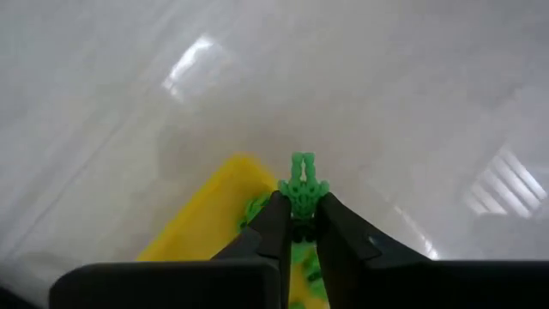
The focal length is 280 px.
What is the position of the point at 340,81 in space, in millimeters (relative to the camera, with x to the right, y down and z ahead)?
(47, -55, 201)

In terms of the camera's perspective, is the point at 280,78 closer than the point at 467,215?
Yes

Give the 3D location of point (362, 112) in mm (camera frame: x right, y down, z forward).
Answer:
(65, -33, 209)

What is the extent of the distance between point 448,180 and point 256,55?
0.633 ft

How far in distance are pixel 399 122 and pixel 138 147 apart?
0.625ft

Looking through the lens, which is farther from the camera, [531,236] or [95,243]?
[531,236]

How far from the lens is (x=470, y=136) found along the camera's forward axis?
9.41 inches

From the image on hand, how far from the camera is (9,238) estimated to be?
0.16m

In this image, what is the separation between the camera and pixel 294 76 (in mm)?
192

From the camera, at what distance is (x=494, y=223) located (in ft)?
0.84

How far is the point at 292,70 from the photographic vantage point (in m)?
0.19

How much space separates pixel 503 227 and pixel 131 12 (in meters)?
0.35

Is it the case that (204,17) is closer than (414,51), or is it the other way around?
(204,17)

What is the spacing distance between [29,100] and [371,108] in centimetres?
22.0

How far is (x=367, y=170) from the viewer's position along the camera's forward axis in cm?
21.8

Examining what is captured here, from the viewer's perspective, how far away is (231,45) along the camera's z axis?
0.18 meters

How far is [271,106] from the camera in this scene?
0.625 feet
